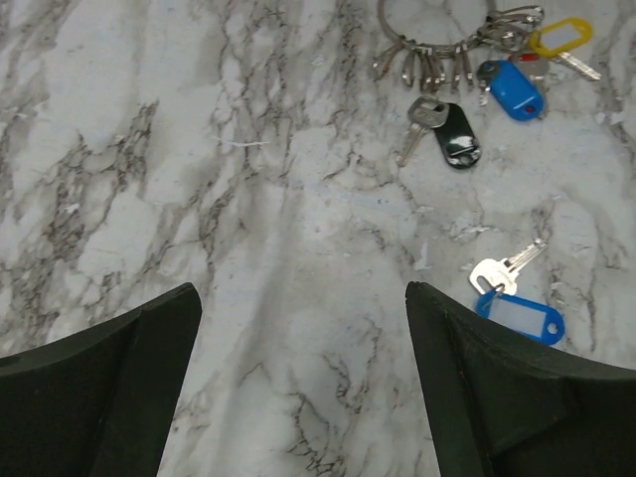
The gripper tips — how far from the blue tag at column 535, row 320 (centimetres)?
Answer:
The gap from the gripper tips to the blue tag at column 535, row 320 is around 14.3cm.
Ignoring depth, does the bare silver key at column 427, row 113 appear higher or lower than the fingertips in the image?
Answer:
The bare silver key at column 427, row 113 is higher in the image.
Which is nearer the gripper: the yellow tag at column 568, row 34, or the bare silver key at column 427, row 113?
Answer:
If you compare the yellow tag at column 568, row 34 and the bare silver key at column 427, row 113, the one nearest the gripper jaws is the bare silver key.
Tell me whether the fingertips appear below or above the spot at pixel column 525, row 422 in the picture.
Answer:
The fingertips appear above the spot at pixel column 525, row 422 in the picture.
